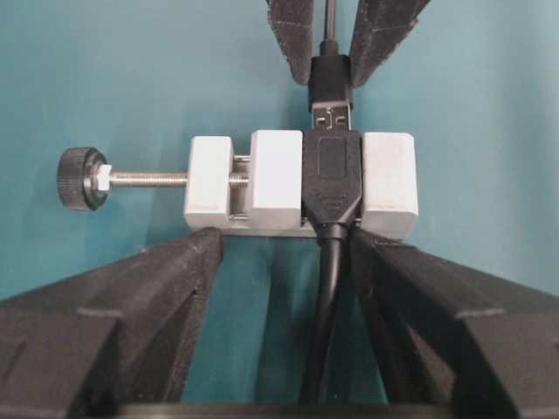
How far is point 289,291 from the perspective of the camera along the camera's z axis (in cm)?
15.6

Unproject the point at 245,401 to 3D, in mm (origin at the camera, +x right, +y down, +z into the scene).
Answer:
(-6, 50, 144)

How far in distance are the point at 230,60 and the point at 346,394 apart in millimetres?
114

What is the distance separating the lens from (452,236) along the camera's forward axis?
16.1 cm

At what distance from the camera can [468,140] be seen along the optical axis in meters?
0.17

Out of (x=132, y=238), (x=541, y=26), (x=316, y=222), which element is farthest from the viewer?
(x=541, y=26)

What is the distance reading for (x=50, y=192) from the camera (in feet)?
0.56

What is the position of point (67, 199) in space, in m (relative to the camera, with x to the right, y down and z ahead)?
(-0.055, -0.002, 0.152)

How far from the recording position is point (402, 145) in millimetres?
148

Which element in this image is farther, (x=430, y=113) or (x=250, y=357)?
(x=430, y=113)

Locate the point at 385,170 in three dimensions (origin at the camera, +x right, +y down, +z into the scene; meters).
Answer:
(0.030, -0.009, 0.145)

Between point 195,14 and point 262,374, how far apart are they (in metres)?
0.13

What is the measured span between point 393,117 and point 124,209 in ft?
0.29

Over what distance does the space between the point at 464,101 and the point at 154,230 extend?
0.11 metres

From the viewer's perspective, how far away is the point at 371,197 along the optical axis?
14.2cm

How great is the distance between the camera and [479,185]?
16.7 centimetres

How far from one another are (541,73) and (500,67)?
0.043 feet

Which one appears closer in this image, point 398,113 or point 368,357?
point 368,357

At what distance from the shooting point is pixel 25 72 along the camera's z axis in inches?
7.54

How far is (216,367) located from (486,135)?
10.8 centimetres

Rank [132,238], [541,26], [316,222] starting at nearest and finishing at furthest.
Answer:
1. [316,222]
2. [132,238]
3. [541,26]

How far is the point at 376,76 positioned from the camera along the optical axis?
185 mm

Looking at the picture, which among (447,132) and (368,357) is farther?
(447,132)
